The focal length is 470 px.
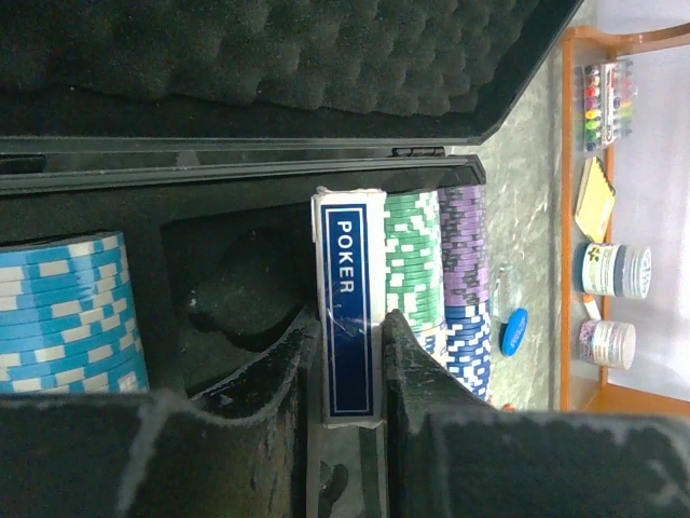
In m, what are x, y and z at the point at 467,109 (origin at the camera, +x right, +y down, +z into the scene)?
(0.072, -0.088, 0.269)

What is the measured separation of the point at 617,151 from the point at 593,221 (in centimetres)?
14.3

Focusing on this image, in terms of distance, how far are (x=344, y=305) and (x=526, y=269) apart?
1.309 feet

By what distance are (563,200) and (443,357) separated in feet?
1.106

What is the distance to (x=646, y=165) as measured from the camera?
61.3cm

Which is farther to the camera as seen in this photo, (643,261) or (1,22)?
(643,261)

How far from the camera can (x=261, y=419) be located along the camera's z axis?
0.061 m

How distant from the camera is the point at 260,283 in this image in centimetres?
19.9

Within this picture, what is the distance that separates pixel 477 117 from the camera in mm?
273

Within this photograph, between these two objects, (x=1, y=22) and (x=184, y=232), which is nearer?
(x=1, y=22)

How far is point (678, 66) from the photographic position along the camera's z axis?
0.567 metres

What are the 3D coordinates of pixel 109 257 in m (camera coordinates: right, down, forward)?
(-0.060, 0.000, 0.123)

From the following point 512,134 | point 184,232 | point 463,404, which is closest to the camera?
point 463,404

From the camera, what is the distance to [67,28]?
4.77 inches

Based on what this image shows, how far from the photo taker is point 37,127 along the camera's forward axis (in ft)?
0.402

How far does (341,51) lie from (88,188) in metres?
0.106

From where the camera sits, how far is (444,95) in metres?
0.251

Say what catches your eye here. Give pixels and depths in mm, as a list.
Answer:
- briefcase [191, 178]: 150 mm
